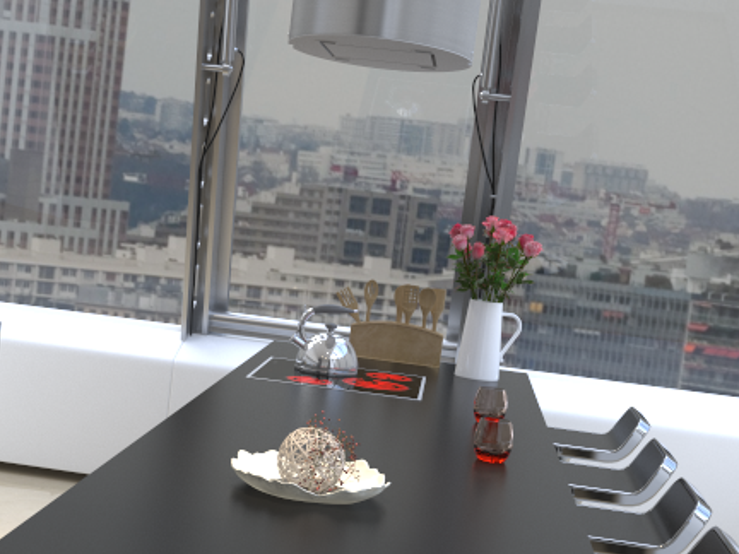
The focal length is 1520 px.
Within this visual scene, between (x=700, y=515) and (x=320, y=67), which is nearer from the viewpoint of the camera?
(x=700, y=515)

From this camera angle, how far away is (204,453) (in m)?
3.42

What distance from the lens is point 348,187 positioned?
7034mm

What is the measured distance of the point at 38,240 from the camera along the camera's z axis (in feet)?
23.8

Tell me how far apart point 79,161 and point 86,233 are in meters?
0.36

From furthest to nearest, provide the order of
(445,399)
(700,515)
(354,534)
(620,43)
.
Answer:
(620,43)
(445,399)
(700,515)
(354,534)

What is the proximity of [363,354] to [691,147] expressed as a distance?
1934 mm

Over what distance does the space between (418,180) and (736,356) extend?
167 cm

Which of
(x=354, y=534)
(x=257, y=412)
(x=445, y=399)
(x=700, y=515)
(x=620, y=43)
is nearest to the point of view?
(x=354, y=534)

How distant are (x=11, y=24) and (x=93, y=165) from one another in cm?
75

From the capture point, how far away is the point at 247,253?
719cm

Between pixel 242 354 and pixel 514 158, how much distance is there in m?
1.51

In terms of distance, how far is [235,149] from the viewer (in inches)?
276

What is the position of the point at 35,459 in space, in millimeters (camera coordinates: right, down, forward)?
(-1545, 842, 6888)

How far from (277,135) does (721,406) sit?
2333mm

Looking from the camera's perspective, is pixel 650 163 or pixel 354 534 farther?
pixel 650 163

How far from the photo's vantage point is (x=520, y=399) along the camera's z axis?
516cm

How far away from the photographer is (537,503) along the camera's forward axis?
3352 mm

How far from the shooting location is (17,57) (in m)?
6.98

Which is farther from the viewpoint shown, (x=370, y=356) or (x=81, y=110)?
(x=81, y=110)

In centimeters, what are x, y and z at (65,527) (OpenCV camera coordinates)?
(-52, 43, 257)

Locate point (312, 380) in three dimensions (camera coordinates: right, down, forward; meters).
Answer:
(-0.19, 0.34, 4.95)

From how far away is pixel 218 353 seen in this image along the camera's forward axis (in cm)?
694
